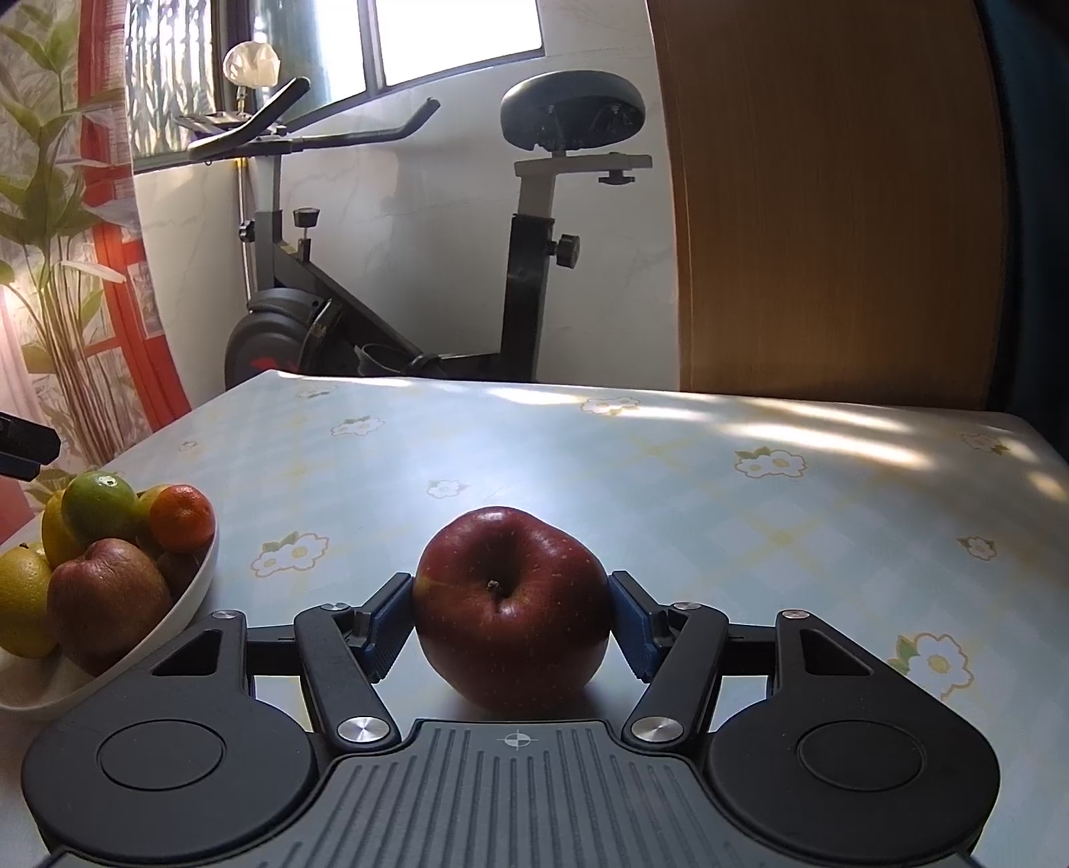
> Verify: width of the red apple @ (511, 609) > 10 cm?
no
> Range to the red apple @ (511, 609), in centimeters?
11.9 cm
